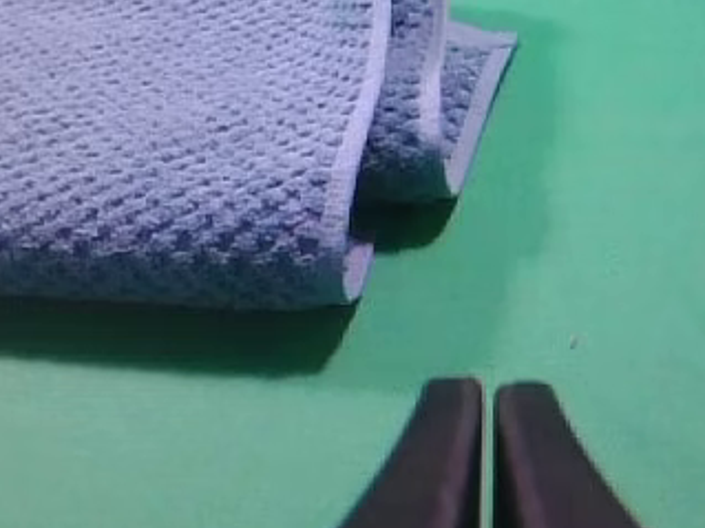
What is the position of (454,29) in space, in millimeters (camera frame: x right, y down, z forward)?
(40, -94, 429)

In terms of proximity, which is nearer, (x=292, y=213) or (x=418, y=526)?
(x=418, y=526)

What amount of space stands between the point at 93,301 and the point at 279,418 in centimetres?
7.7

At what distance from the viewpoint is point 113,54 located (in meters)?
0.402

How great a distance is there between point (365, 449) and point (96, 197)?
108mm

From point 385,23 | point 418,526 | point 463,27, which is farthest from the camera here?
point 463,27

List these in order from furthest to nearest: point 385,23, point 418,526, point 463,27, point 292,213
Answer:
point 463,27 → point 385,23 → point 292,213 → point 418,526

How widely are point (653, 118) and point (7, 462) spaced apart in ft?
0.765

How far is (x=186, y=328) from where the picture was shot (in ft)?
1.078

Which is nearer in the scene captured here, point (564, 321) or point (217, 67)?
point (564, 321)

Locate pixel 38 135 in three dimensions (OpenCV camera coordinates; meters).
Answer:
(-0.098, -0.041, 0.357)

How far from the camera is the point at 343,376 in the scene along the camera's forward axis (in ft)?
1.008

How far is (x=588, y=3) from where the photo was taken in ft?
1.456

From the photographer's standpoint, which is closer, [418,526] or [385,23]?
[418,526]

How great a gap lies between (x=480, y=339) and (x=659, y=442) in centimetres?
5.9

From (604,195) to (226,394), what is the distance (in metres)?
0.136

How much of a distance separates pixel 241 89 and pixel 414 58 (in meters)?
0.059

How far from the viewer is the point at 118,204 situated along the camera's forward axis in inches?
12.65

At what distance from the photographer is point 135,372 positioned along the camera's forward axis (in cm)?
31.8

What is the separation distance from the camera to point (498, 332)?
313mm

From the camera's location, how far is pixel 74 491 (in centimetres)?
29.1

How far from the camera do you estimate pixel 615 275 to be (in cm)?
32.4

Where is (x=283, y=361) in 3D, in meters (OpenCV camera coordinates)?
(-0.019, 0.027, 0.315)
